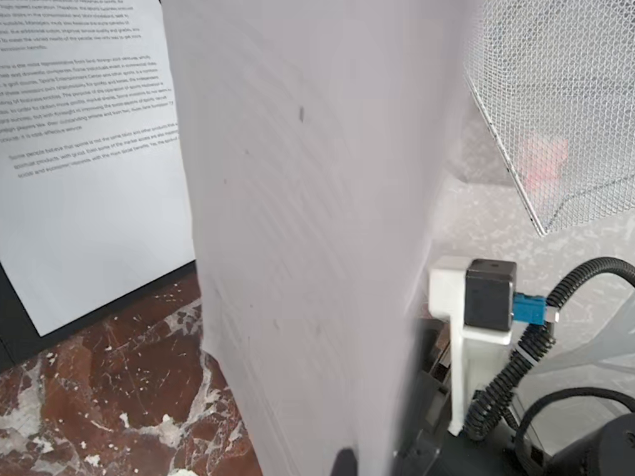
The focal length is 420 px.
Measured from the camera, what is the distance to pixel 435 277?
231mm

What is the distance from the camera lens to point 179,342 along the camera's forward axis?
1.186 ft

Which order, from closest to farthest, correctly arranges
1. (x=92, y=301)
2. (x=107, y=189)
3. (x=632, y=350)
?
(x=92, y=301) → (x=107, y=189) → (x=632, y=350)

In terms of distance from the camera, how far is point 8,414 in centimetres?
28.6

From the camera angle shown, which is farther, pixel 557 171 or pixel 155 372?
pixel 557 171

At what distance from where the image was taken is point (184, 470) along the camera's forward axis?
33.9 centimetres

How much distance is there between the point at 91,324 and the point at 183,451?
0.114 meters

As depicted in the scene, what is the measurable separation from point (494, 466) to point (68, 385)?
0.281 meters

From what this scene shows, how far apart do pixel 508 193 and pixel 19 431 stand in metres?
0.541

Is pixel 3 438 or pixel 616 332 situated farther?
pixel 616 332

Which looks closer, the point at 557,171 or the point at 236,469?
the point at 236,469

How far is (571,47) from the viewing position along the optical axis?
431mm

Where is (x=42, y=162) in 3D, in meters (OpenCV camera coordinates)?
(-0.200, -0.053, 0.334)

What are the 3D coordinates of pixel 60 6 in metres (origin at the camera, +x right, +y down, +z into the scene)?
(-0.211, -0.181, 0.374)

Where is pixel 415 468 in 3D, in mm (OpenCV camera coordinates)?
(53, 114, 221)

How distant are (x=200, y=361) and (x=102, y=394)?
0.074 meters

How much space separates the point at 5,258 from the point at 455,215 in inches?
20.12

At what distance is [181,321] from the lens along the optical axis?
0.368 m

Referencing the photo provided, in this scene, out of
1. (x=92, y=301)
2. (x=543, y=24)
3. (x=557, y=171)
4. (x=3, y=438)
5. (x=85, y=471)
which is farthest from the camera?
(x=543, y=24)

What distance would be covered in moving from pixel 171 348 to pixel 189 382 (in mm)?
30

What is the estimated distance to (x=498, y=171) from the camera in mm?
541

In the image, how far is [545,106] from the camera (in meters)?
0.464

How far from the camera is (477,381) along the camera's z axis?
0.775ft
